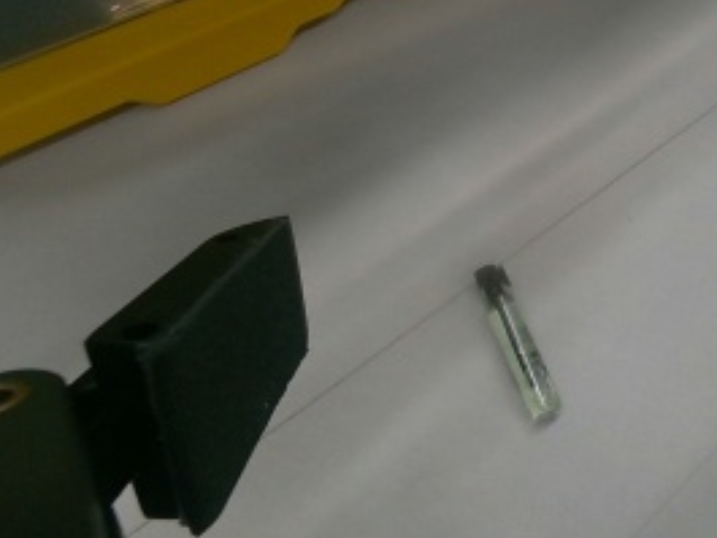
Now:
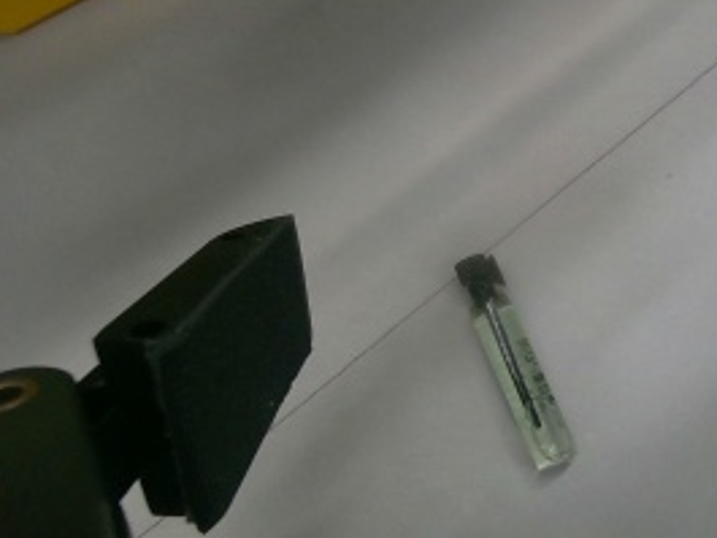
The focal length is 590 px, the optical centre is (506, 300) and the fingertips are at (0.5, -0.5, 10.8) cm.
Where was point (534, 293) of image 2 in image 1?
[532, 295]
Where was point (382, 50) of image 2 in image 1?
[420, 124]
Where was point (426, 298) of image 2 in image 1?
[448, 300]
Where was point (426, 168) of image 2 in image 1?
[452, 207]
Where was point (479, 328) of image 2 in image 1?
[491, 319]
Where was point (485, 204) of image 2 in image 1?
[496, 232]
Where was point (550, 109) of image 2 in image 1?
[545, 168]
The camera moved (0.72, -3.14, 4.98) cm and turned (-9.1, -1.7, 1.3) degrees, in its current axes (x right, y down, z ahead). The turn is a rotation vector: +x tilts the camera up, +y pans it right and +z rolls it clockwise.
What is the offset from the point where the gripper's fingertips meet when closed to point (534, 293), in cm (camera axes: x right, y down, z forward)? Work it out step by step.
Same point in image 1: (532, 295)
Lens distortion: small
Without the rotation = (532, 295) rotated by (9.1, 1.7, -1.3) degrees = (549, 199)
Shift in y = 199 - 293 = -94 px
Pixels from centre = 199 - 300 = -101 px
Depth = (focal length * move down - pixels from centre * move ahead) / shift = (590 * (-3.14) - (-101) * 4.98) / (-94) = (-1852.6 - (-502.98)) / (-94) = -1349.62 / (-94) = 14.4 cm
Right of the camera = (x - centre x) * depth / focal length = (534 - 506) * 14.4 / 590 = 0.7 cm
Down from the camera = (y - centre y) * depth / focal length = (293 - 300) * 14.4 / 590 = -0.2 cm
From the fingertips = (right, down, depth) - fingertips = (0.7, -0.2, 14.4) - (0.5, -0.5, 10.8) = (0.2, 0.3, 3.6) cm
Between the fingers? no
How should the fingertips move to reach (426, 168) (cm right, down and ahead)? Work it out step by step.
Same point in image 1: (452, 207)
Lens distortion: small
Without the rotation = (452, 207) rotated by (9.1, 1.7, -1.3) degrees = (465, 109)
Shift in y = 109 - 168 = -59 px
Pixels from centre = 109 - 300 = -191 px
Depth = (focal length * move down - pixels from centre * move ahead) / shift = (590 * (-3.14) - (-191) * 4.98) / (-59) = (-1852.6 - (-951.18)) / (-59) = -901.42 / (-59) = 15.3 cm
Right of the camera = (x - centre x) * depth / focal length = (426 - 506) * 15.3 / 590 = -2.1 cm
Down from the camera = (y - centre y) * depth / focal length = (168 - 300) * 15.3 / 590 = -3.4 cm
From the fingertips = (right, down, depth) - fingertips = (-2.1, -3.4, 15.3) - (0.5, -0.5, 10.8) = (-2.6, -2.9, 4.5) cm
Between the fingers? no
